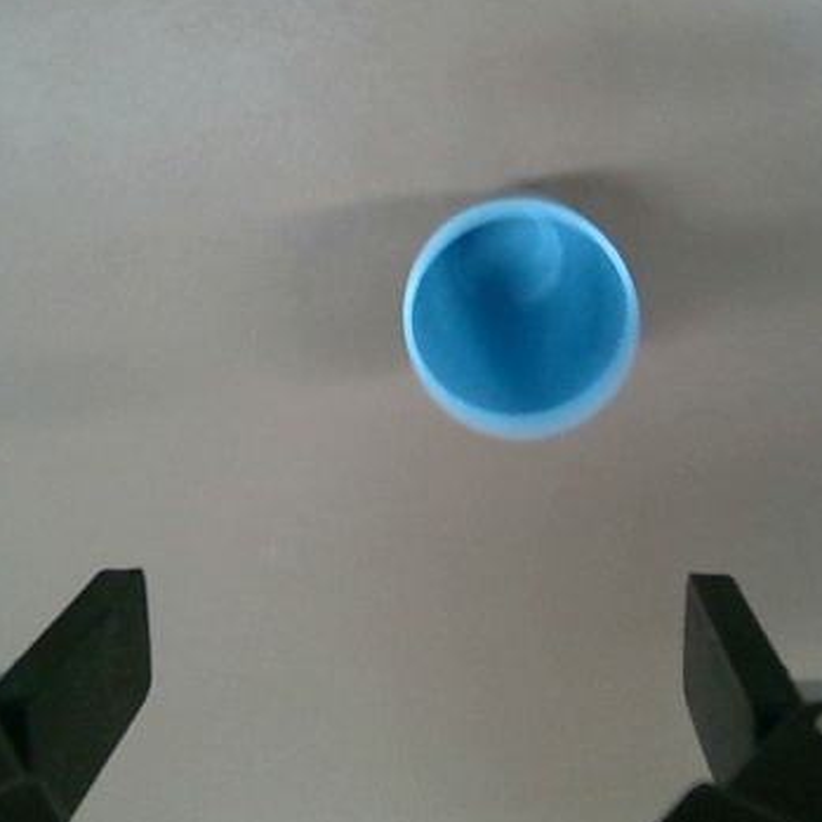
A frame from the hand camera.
Please report the up or down distance, in the wrist camera image, between the gripper's pointing line and the blue cup at (521, 323). [cm]
Up: 2.3cm.

if the hand moves 40cm straight ahead, does it still fall short of the blue cup at (521, 323)
No.

how far sideways is the blue cup at (521, 323) from the tool tip
[cm]
Right: 3.1cm.

